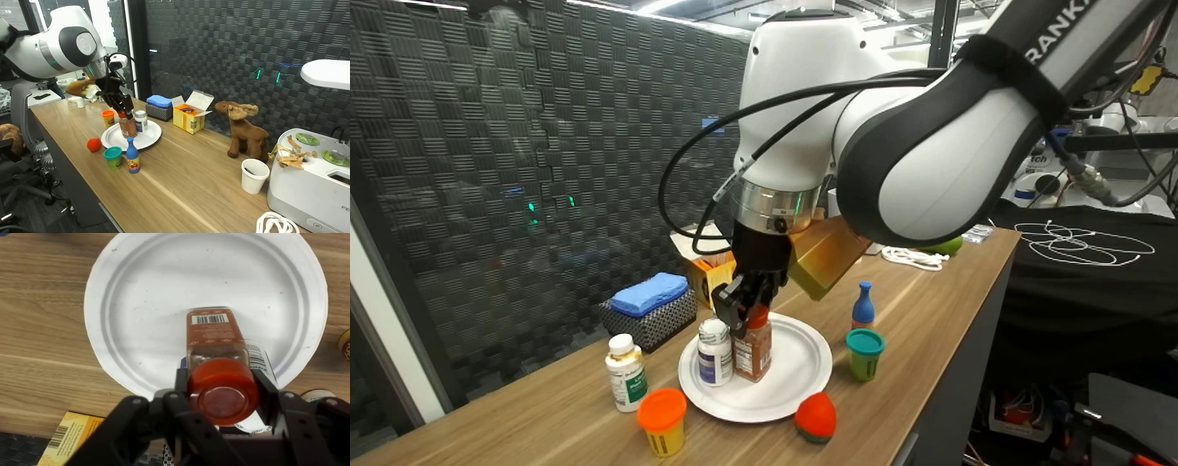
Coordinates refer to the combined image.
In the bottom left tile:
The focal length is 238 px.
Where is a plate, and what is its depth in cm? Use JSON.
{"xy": [152, 330], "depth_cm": 24.7}
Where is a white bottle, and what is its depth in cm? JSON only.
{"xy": [256, 354], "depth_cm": 20.9}
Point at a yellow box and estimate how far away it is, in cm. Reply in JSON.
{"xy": [67, 439], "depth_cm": 30.6}
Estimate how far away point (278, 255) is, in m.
0.177
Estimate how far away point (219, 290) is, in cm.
21.6
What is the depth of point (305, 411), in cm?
10.7
